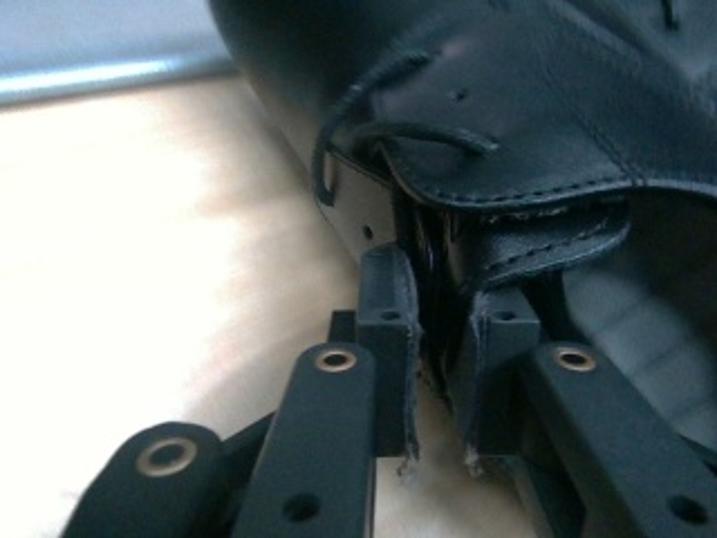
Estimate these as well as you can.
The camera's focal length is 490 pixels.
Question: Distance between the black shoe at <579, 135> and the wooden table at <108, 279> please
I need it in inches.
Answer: Around 5.7 in, point to point.

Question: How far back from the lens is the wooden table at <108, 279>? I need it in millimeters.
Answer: I'd estimate 161 mm.

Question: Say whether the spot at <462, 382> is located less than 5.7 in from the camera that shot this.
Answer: yes

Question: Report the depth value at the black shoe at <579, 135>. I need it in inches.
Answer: Looks like 3.4 in.

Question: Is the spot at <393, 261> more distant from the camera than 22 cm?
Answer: no

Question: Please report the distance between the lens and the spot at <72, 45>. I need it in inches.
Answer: The camera is 8.9 in from the spot at <72, 45>.

